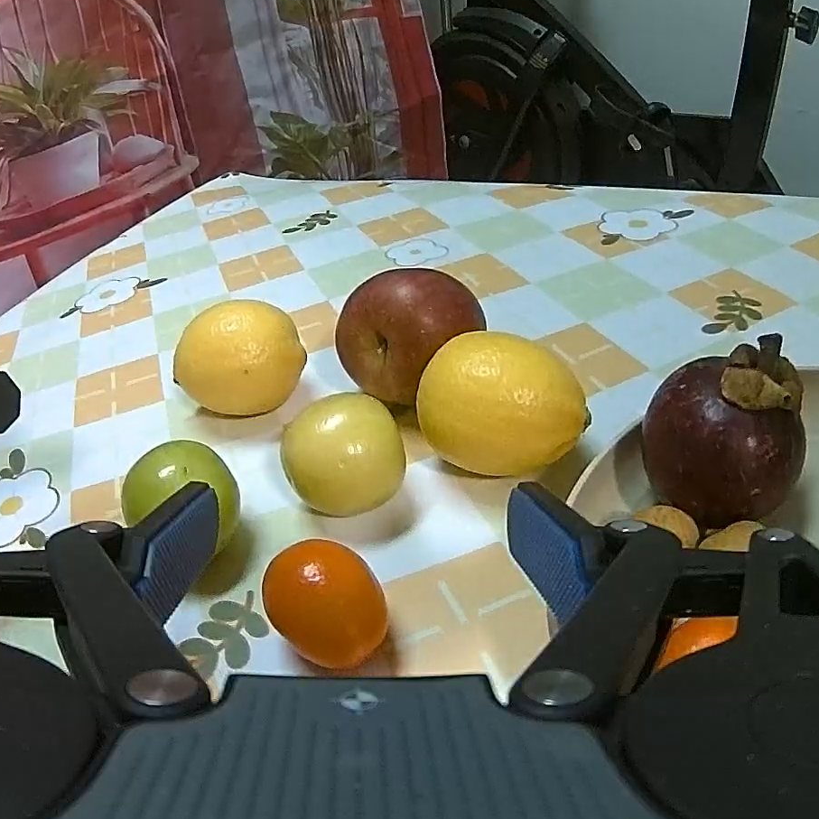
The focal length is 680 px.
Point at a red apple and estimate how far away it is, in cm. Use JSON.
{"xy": [409, 332], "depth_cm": 28.0}
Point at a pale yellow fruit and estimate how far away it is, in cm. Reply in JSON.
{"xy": [343, 452], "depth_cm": 23.9}
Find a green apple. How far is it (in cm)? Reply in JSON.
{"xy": [160, 473], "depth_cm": 23.4}
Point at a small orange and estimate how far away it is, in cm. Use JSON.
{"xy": [325, 603], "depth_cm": 18.9}
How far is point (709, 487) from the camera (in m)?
0.183
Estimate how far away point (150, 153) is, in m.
0.971
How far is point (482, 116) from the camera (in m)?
1.281
